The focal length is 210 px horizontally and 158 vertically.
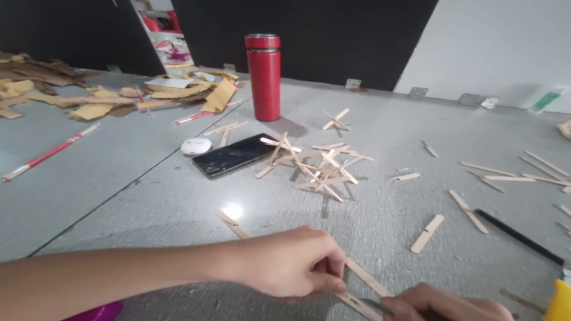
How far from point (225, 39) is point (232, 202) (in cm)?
78.3

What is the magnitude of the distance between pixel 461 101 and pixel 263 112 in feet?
2.194

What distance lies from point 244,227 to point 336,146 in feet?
0.901

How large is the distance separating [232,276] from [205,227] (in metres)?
0.142

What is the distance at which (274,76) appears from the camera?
445 millimetres

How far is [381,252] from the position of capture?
0.263 meters

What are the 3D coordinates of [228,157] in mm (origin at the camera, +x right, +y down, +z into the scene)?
(-107, -9, 408)

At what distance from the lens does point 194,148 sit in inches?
16.11

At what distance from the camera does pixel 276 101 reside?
0.498m

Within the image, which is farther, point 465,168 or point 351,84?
point 351,84

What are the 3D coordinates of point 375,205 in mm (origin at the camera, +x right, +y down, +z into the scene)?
(138, 92, 321)

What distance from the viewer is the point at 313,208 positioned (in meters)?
0.318

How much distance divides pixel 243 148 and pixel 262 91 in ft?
0.571

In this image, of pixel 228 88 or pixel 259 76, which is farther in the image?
pixel 228 88

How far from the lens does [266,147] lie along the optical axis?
42.8 cm

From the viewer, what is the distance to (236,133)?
1.577 ft

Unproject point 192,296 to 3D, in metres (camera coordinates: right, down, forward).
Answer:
(-0.096, 0.186, 0.227)

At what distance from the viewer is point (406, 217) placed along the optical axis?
1.001 ft

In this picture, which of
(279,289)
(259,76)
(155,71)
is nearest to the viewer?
(279,289)

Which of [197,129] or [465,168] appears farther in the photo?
[197,129]

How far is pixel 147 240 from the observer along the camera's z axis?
10.88 inches

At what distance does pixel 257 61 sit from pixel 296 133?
20.7 centimetres

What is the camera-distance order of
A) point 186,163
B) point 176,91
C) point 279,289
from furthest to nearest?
point 176,91 → point 186,163 → point 279,289
